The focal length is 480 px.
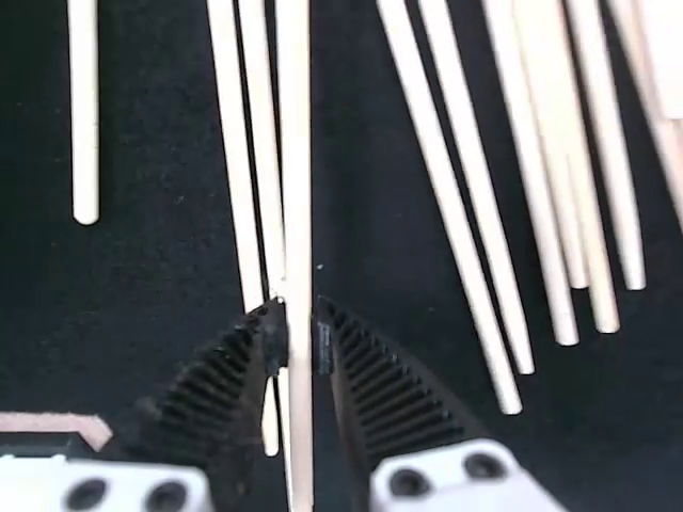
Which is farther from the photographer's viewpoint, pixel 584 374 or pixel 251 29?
pixel 584 374

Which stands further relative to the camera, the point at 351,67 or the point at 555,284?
the point at 555,284

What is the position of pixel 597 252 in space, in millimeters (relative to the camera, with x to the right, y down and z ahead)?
(81, 1, 151)

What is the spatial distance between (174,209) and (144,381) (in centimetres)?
5.8

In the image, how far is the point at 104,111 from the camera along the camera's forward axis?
0.125 meters

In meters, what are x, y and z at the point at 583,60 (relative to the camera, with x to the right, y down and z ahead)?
(0.067, -0.051, 0.131)

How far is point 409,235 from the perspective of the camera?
14.5cm

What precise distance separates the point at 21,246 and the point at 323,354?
8.9 centimetres

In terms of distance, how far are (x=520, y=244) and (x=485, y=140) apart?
3.5 centimetres

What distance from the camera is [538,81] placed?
0.432 ft

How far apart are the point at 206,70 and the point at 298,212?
4.4 centimetres

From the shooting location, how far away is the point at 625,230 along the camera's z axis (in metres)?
0.150

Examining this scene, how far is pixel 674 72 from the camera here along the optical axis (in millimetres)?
133

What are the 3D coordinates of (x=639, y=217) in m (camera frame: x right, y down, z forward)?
(0.094, -0.010, 0.150)

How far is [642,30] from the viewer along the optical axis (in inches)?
5.09

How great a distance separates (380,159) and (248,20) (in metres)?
0.049

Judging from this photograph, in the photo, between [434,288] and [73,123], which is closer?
[73,123]

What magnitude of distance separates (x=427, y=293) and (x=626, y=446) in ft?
0.352

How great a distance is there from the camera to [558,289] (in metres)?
0.154

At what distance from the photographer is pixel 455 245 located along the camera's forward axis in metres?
0.146

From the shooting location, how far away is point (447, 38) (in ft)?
0.413
